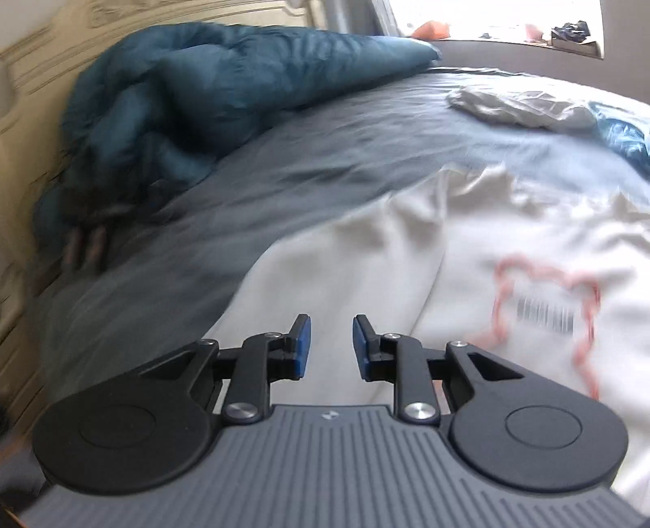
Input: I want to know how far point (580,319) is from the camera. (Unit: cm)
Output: ~17.9 centimetres.
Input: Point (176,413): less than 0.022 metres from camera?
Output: Nope.
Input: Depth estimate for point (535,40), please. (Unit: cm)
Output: ~138.1 centimetres.
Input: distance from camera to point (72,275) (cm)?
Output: ~41.4 centimetres.
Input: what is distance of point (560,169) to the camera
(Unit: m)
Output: ~0.352 metres.
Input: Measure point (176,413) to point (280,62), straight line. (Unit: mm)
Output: ~840 millimetres.
